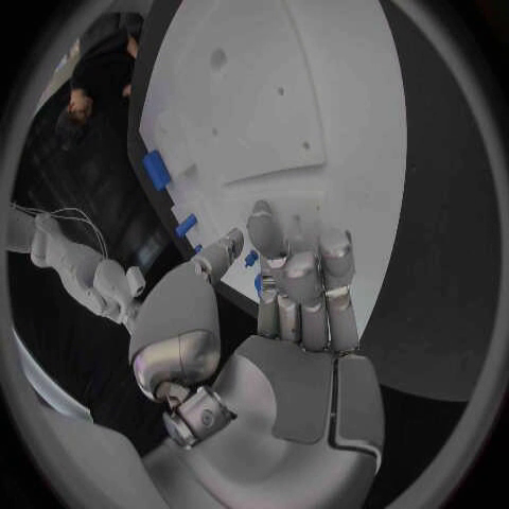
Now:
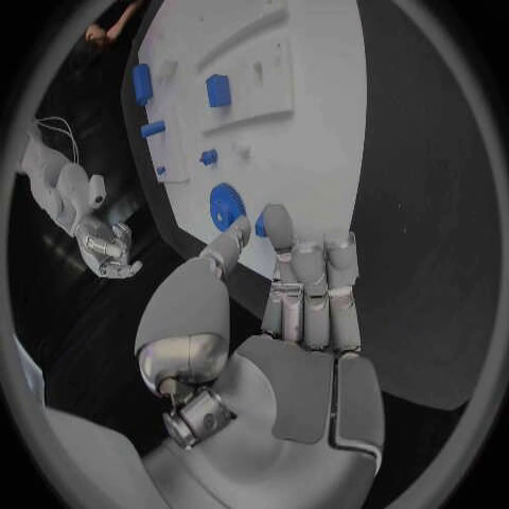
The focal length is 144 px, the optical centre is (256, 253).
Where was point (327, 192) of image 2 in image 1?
[355, 297]
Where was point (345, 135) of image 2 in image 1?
[371, 270]
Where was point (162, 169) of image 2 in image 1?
[199, 247]
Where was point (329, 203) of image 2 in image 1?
[356, 302]
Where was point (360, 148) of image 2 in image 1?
[382, 278]
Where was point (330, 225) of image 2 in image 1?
[357, 312]
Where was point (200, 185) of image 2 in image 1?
[242, 265]
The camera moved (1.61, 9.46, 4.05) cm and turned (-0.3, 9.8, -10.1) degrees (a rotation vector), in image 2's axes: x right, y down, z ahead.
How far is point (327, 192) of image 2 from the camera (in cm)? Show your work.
Same point in image 1: (355, 297)
Lens distortion: too large to triangulate
Depth by eye ~ 10.8 cm
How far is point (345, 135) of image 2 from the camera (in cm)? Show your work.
Same point in image 1: (371, 270)
Lens distortion: too large to triangulate
Depth by eye ~ 7.8 cm
